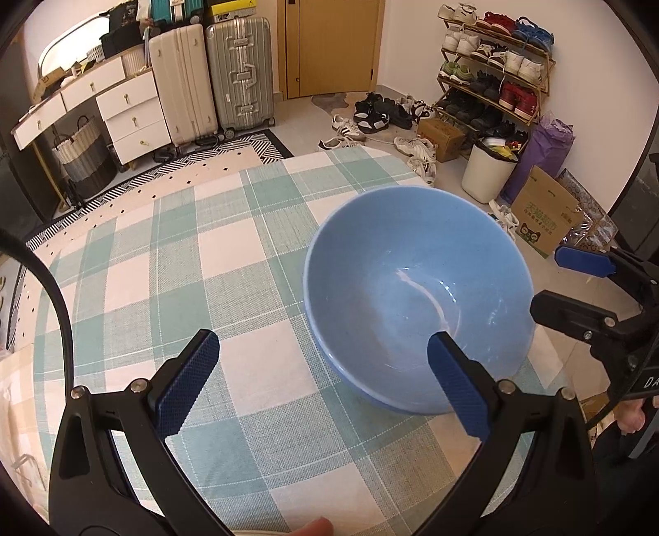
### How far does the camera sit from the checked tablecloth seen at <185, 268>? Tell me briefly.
About 33.7 cm from the camera.

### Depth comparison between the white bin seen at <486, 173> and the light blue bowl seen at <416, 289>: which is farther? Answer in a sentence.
The more distant is the white bin.

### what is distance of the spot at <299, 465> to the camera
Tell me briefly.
19.6 cm.

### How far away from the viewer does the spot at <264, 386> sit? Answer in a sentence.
The camera is 24.9 cm from the spot at <264, 386>.

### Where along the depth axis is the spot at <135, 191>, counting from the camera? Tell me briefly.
130.2 cm from the camera.

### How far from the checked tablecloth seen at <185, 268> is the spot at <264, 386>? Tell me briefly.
approx 20.8 cm

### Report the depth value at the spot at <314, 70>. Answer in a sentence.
It's roughly 204.7 cm from the lens.

